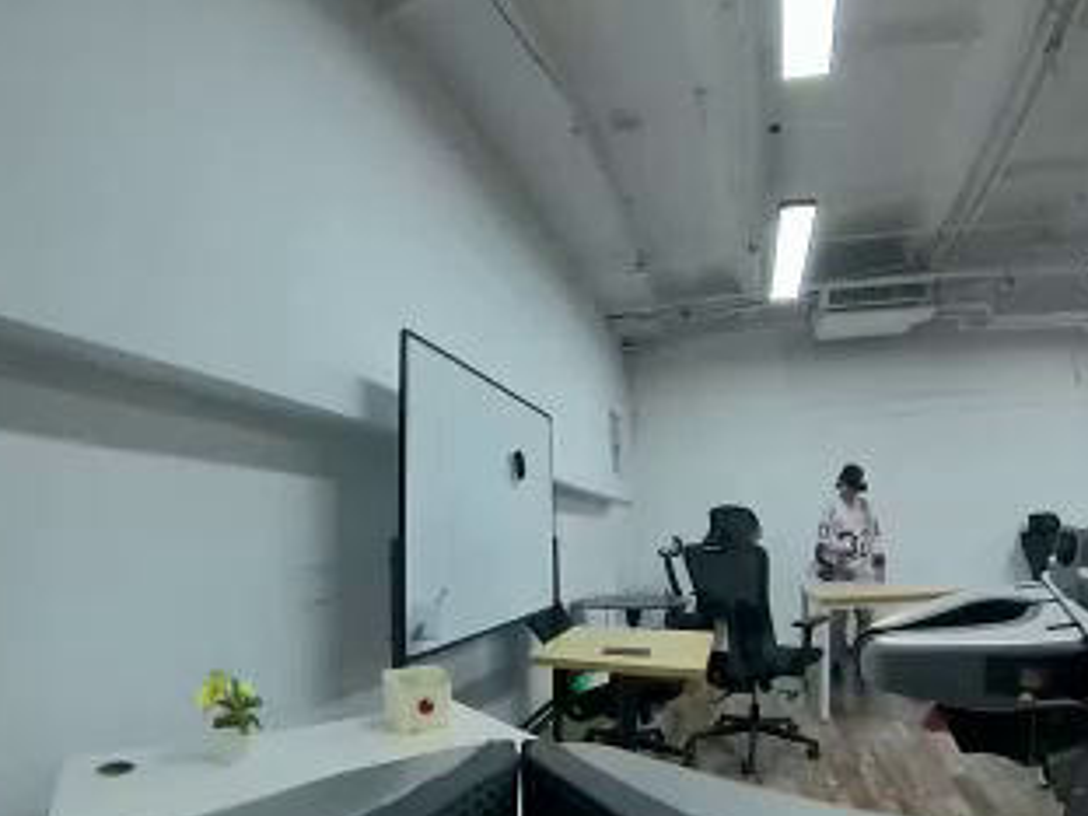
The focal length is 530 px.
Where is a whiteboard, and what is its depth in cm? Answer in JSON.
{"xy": [477, 495], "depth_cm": 176.1}
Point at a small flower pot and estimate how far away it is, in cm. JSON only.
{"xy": [229, 705], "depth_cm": 77.1}
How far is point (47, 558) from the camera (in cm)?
78.5
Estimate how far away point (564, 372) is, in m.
3.410
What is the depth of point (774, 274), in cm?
333.9
